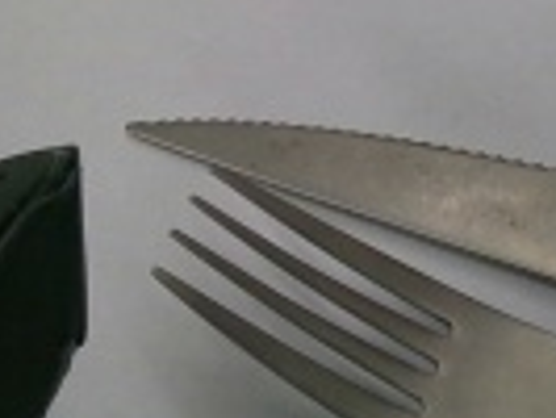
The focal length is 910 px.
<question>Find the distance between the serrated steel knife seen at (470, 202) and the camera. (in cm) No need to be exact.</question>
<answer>14 cm</answer>
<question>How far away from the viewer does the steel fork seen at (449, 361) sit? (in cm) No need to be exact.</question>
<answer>13 cm</answer>
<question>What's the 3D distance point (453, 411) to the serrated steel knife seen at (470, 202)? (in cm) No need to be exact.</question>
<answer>3 cm</answer>
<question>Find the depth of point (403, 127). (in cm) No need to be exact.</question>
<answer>15 cm</answer>
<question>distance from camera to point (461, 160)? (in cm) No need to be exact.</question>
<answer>14 cm</answer>
